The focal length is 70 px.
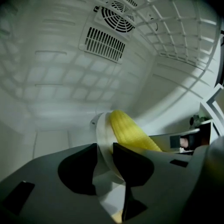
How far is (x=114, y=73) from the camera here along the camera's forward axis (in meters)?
0.157

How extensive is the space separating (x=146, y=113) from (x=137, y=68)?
0.503 ft

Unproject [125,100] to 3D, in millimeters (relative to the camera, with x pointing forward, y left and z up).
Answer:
(234, -46, 40)

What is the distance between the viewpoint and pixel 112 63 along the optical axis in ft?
0.451

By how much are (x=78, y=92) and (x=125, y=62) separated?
0.142 m

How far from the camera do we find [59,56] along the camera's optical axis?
76mm

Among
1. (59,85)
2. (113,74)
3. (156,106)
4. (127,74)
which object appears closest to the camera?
(59,85)

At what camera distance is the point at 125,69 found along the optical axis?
16.3 cm

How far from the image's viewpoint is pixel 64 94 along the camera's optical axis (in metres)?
0.120

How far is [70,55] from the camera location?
0.085m

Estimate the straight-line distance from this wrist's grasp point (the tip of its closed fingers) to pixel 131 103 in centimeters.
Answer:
18.5

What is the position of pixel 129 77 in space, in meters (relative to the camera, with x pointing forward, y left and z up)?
(0.187, -0.054, 0.104)

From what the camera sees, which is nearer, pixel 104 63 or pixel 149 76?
pixel 104 63

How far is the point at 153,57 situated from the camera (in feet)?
0.557

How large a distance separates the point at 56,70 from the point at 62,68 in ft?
0.043

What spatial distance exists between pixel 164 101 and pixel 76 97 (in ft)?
0.831

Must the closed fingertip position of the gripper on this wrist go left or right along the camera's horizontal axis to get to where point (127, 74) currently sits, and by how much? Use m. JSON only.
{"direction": "right", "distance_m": 0.051}

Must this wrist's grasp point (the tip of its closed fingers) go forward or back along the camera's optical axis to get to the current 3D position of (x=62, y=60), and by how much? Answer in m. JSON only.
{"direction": "back", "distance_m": 0.028}

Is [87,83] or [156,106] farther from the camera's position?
[156,106]

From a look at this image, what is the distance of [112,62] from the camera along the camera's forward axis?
0.136 m

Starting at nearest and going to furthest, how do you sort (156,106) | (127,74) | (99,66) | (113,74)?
1. (99,66)
2. (113,74)
3. (127,74)
4. (156,106)

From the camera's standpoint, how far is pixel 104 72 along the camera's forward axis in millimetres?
144

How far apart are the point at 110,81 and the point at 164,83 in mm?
177

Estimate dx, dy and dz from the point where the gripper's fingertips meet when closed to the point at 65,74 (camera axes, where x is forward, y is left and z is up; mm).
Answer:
(-8, 87, 127)

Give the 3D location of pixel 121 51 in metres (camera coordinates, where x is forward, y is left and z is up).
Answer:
(0.125, -0.025, 0.144)

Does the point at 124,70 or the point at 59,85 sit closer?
the point at 59,85

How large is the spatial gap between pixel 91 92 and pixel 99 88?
24 mm
